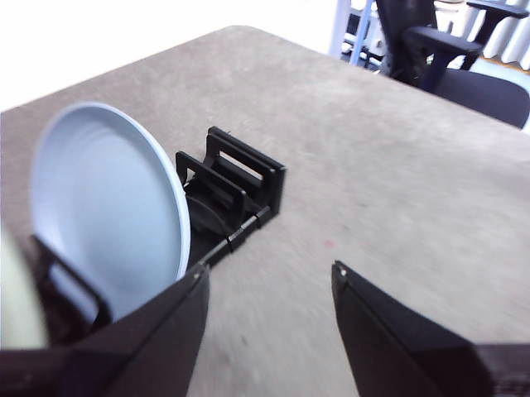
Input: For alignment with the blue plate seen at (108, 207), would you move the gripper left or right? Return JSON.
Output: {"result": "left"}
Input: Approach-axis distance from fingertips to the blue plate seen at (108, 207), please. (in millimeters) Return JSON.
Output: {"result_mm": 206}
